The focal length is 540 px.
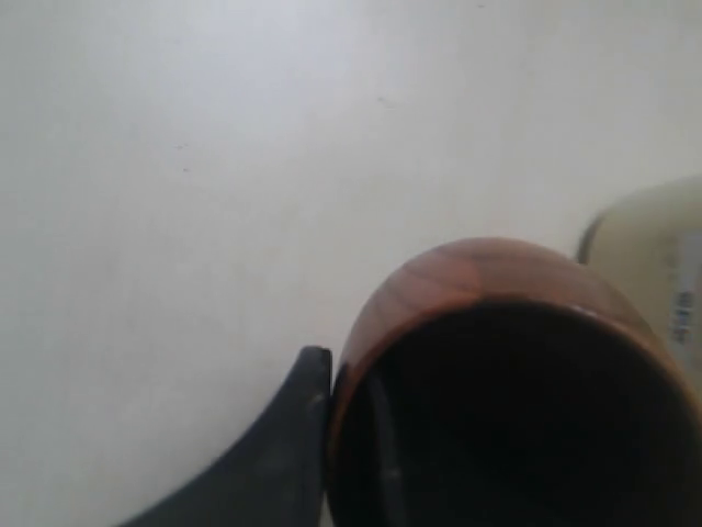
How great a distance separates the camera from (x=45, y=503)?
0.173 metres

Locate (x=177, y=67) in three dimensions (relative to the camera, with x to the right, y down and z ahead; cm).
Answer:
(-6.3, -6.4, 20.0)

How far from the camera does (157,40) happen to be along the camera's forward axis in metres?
0.198

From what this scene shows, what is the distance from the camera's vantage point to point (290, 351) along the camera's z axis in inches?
8.27

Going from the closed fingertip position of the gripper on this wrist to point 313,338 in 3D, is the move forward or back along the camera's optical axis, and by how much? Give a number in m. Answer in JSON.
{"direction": "forward", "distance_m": 0.094}

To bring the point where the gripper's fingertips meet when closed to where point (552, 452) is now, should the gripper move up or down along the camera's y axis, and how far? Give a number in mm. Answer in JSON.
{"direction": "down", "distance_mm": 21}

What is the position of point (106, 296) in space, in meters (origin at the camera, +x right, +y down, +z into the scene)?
(-0.082, 0.019, 0.185)

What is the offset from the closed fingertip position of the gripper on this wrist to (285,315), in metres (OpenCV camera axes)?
(-0.024, -0.003, 0.090)

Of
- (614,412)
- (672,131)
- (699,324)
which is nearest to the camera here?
(614,412)

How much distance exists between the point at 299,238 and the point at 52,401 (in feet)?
0.330

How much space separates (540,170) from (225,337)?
17.4cm

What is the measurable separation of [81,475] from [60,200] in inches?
3.57

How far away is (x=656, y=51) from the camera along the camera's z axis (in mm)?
319

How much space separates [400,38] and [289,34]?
5.3 cm

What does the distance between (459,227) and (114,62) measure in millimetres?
156

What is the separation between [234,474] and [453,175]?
0.657 ft

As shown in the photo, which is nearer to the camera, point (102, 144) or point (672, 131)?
point (102, 144)

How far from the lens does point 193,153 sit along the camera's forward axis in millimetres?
200

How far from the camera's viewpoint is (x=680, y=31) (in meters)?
0.330

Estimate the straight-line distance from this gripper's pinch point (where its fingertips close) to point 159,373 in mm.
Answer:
97

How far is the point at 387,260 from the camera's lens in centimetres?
23.2

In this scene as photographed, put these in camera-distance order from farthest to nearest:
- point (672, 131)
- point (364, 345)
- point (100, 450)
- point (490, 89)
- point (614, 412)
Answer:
point (672, 131) > point (490, 89) > point (100, 450) > point (614, 412) > point (364, 345)

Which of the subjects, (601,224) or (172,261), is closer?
(172,261)

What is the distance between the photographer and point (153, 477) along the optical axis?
187 mm

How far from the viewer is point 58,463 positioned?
17.6 cm

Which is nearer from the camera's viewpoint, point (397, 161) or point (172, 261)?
point (172, 261)

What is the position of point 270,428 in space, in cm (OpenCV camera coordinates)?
(-1.2, 2.8, 8.2)
